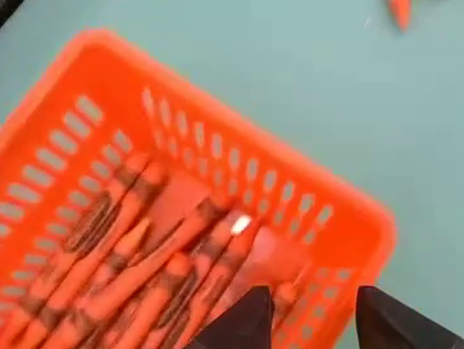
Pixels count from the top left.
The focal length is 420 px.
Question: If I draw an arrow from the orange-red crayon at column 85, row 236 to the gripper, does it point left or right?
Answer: Right.

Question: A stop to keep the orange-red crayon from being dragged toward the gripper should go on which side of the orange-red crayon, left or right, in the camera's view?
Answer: Right.

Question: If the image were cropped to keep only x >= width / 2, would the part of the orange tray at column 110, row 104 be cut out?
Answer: Yes.

